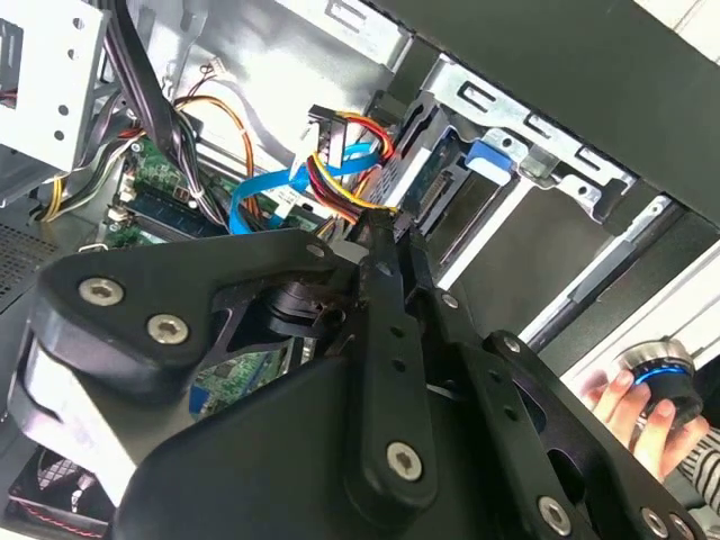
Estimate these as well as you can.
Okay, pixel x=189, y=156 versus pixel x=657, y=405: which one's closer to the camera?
pixel x=189, y=156
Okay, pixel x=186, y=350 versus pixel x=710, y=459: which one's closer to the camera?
pixel x=186, y=350
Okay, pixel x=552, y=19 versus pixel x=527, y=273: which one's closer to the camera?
pixel x=552, y=19
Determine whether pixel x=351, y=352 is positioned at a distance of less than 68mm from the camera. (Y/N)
N
